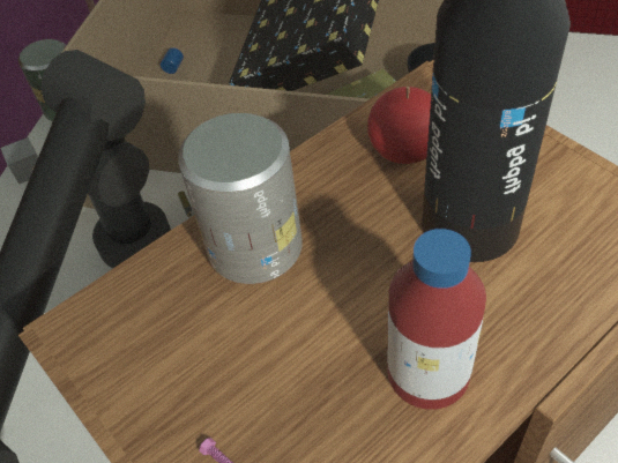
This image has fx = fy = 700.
[INFO] the bolt at column 221, row 458 / the cylinder at column 171, row 60 distance (cm): 85.4
[INFO] pixel column 263, row 6 / the bottle at column 434, row 321 distance (cm): 78.8
[INFO] the block at column 20, row 158 / pixel column 19, row 271 distance (cm): 40.7
